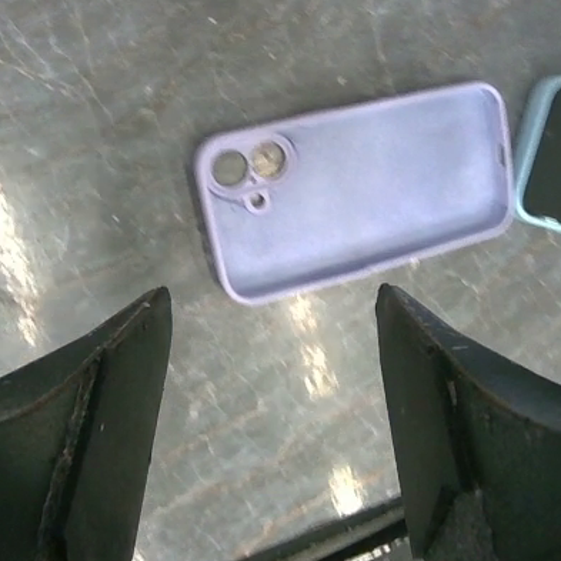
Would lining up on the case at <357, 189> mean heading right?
Yep

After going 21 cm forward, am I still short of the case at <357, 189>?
Nope

